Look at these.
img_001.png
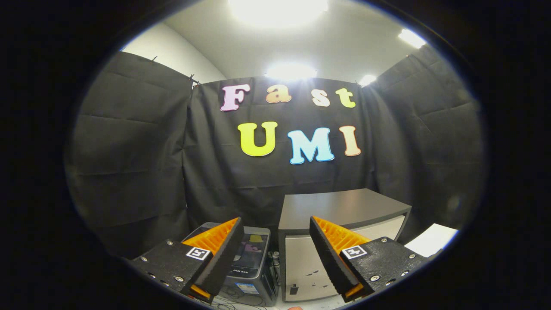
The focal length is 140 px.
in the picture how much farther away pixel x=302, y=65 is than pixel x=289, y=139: Approximately 108.7 centimetres
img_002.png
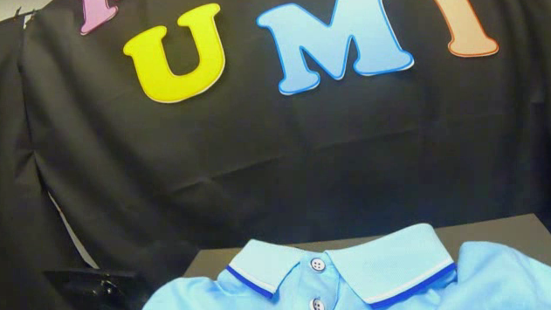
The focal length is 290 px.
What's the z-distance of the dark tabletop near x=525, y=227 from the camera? Approximately 17.3 centimetres
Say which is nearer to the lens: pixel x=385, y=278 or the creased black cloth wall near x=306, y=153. Pixel x=385, y=278
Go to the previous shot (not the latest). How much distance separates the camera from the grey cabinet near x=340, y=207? Approximately 36.4 centimetres
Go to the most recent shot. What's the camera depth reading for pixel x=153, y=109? Approximately 80.3 centimetres
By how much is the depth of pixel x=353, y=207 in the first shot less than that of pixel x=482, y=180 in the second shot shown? 31.6 centimetres
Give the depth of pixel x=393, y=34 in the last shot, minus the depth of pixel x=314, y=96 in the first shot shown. -54.1 centimetres
